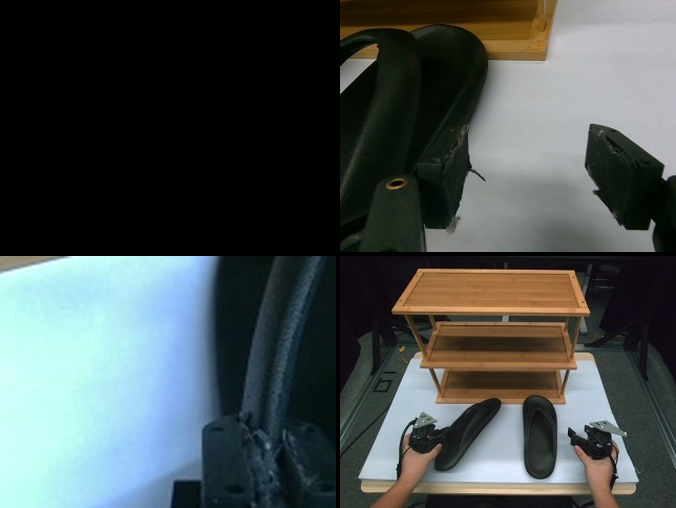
The surface at (x=235, y=336) is at a depth of 17.8 centimeters.
In camera coordinates, the surface at (x=172, y=382) has a depth of 16.7 centimeters.
Going straight from the surface at (x=235, y=336) to the surface at (x=266, y=498) covers 10.0 centimeters.
